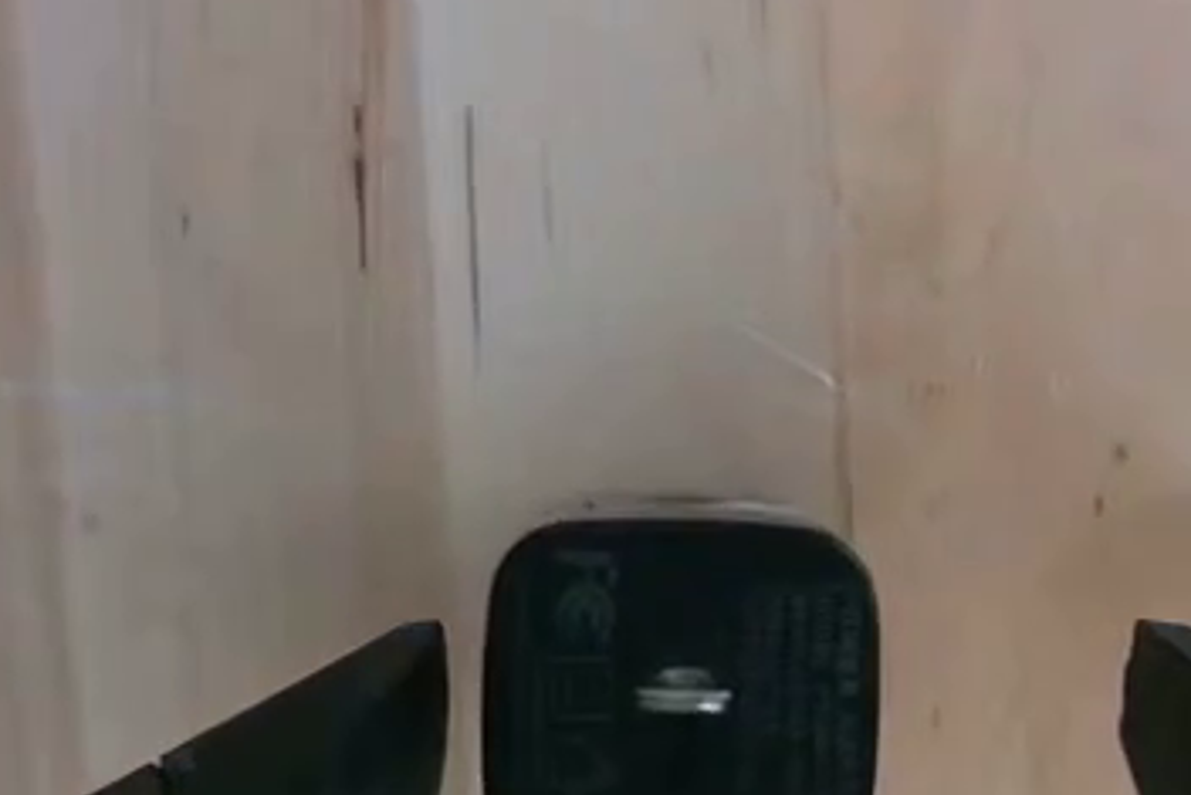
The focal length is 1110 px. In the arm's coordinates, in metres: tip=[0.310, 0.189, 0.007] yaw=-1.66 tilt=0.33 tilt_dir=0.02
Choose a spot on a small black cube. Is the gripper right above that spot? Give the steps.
Small black cube: pixel (681, 712)
Where the gripper would land: (811, 678)
Offset right in the picture ≈ -0.012 m
Offset up in the picture ≈ 0.001 m
Picture right, in the arm's axes = (cos(yaw), sin(yaw)) = (cos(-1.66), sin(-1.66)) = (-0.089, -0.996)
Picture up, in the arm's axes = (-sin(yaw), cos(yaw)) = (0.996, -0.089)
Move = offset right × picture right + offset up × picture up = -0.012 × (-0.089, -0.996) + 0.001 × (0.996, -0.089) = (0.002, 0.012) m
Target = tip + move = (0.310, 0.189) + (0.002, 0.012) = (0.312, 0.201) m
Length of the move = √(0.002² + 0.012²) = 0.012 m
Lined up (within 0.02 m)? 0.012 < 0.02, so yes
